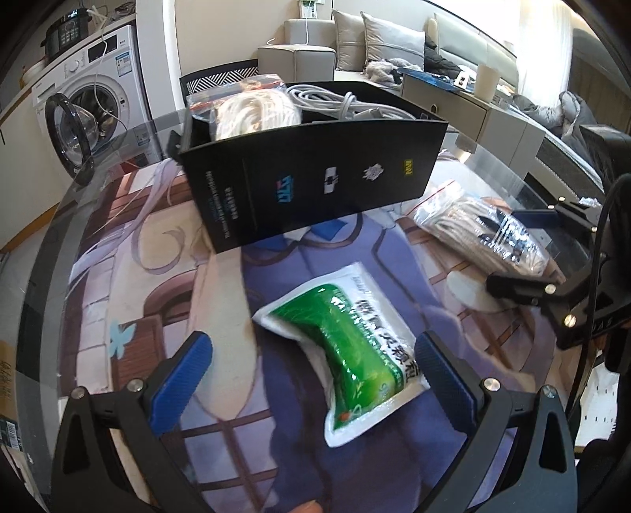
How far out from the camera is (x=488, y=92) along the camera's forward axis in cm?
48.1

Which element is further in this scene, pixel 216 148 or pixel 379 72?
pixel 379 72

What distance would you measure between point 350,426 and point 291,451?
0.099 ft

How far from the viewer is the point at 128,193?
0.640ft

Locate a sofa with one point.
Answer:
(315, 34)

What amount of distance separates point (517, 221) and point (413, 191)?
0.313 feet

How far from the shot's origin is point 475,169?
0.247 m

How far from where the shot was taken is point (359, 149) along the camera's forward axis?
0.131 meters

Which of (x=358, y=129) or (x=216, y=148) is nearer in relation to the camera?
(x=216, y=148)

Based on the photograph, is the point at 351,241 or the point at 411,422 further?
the point at 351,241

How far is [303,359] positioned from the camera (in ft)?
0.370

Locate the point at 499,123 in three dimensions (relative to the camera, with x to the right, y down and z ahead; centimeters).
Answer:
(61.3, -46.0, 52.5)

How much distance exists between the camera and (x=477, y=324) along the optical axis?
4.85 inches

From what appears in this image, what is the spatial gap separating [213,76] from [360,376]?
1.757 m

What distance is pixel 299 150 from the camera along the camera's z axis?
0.118m

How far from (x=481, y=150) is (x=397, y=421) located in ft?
1.328

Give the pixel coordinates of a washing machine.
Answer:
(98, 91)

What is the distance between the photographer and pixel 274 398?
0.100m

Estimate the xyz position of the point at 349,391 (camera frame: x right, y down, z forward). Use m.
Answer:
(0.014, 0.052, 0.086)

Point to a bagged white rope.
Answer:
(252, 110)

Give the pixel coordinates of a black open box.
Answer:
[311,173]
